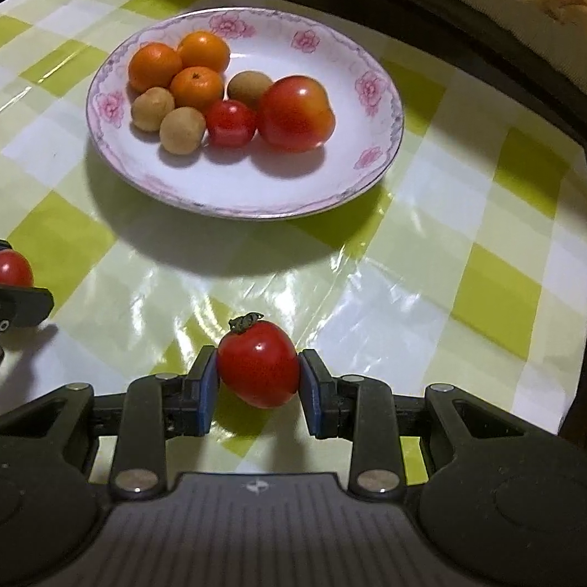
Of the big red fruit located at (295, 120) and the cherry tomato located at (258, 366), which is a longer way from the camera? big red fruit
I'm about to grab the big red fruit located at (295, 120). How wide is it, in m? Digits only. 0.040
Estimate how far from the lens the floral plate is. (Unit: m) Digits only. 0.216
